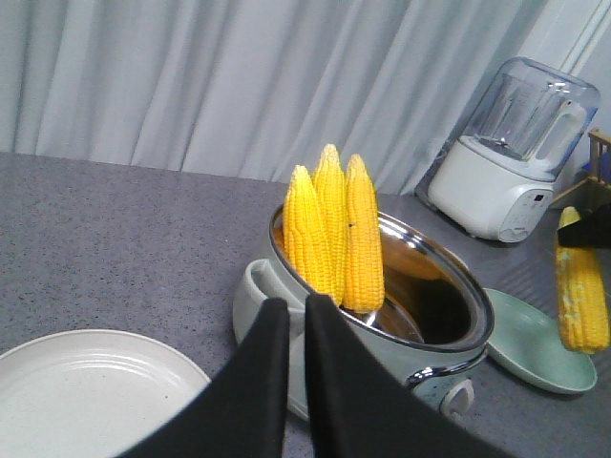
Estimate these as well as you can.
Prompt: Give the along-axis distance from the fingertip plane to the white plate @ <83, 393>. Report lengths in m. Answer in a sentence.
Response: Projected onto the approach axis, the distance from the fingertips to the white plate @ <83, 393> comes to 0.201 m.

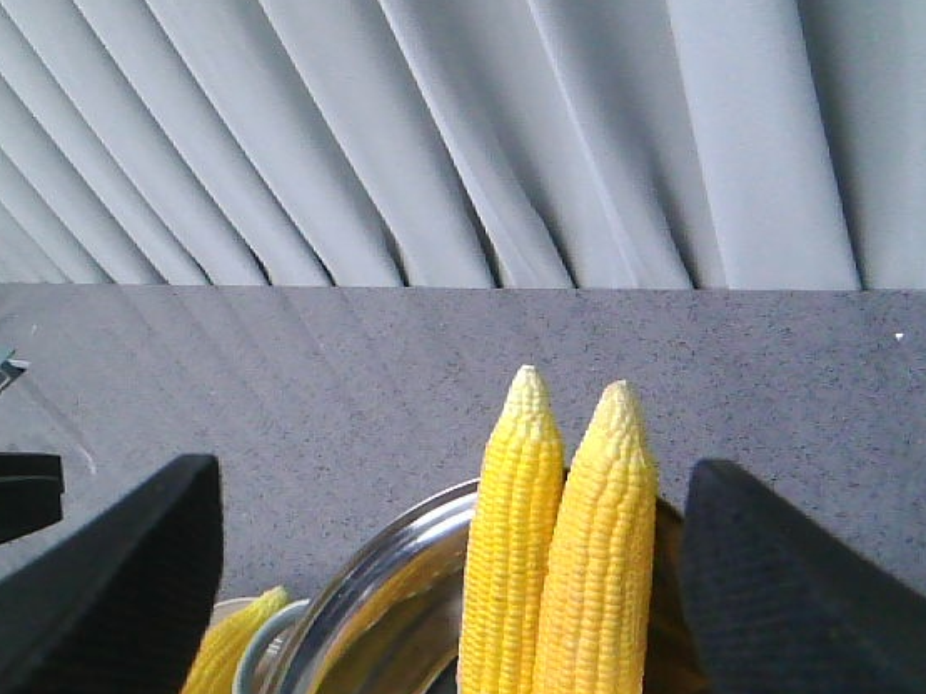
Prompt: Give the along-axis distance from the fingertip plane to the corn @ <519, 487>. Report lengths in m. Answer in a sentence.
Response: Projected onto the approach axis, the distance from the fingertips to the corn @ <519, 487> comes to 0.230 m.

